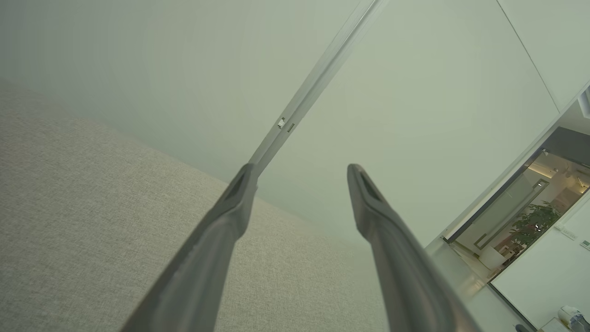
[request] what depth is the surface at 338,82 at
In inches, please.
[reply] 28.5 inches
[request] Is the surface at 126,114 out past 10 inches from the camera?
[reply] yes
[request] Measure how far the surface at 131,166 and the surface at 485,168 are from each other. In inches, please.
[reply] 50.8 inches
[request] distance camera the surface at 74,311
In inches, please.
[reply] 6.5 inches
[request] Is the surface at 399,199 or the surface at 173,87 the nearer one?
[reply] the surface at 173,87
